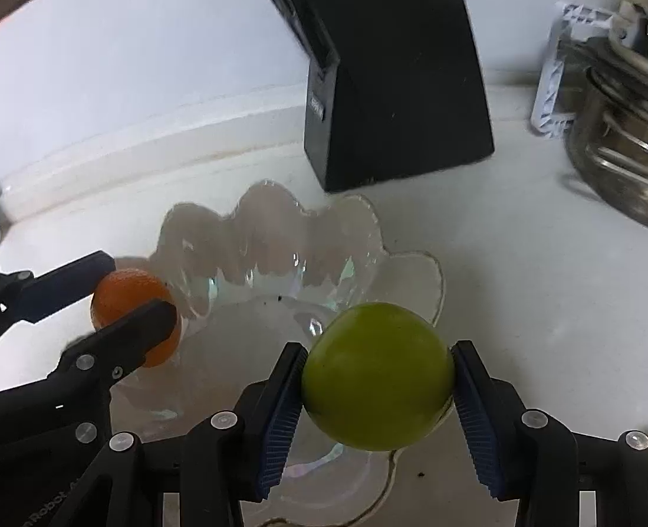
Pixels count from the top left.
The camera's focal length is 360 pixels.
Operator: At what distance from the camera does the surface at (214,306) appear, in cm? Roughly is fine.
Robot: About 23 centimetres
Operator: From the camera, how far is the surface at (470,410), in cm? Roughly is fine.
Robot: About 8 centimetres
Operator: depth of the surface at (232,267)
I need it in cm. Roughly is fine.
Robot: About 23 centimetres
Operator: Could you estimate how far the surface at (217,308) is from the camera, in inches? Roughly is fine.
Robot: About 9 inches
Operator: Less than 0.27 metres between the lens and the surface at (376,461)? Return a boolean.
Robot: True
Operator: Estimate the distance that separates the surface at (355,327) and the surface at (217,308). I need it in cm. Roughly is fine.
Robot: About 15 centimetres
